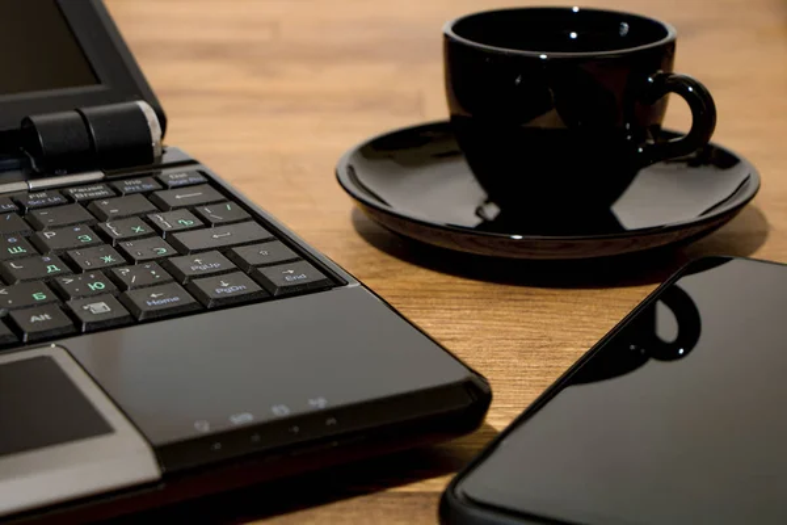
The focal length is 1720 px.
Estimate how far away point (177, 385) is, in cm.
42.4
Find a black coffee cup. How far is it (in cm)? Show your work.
Pixel: (564, 105)
Endpoints: (449, 97), (714, 110)
Apparent span = √((714 - 449)² + (110 - 97)²) = 265 px
Actual span ≈ 8.5 cm
Distance from the camera = focal length · actual span / apparent span = 1720 · 8.5 / 265 = 55.2 cm
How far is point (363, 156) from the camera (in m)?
0.599
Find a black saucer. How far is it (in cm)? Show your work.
Pixel: (475, 225)
Endpoints: (341, 185), (739, 209)
Apparent span = √((739 - 341)² + (209 - 185)²) = 399 px
Actual span ≈ 13.2 cm
Distance from the camera = focal length · actual span / apparent span = 1720 · 13.2 / 399 = 56.9 cm
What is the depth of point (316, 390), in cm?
42.2
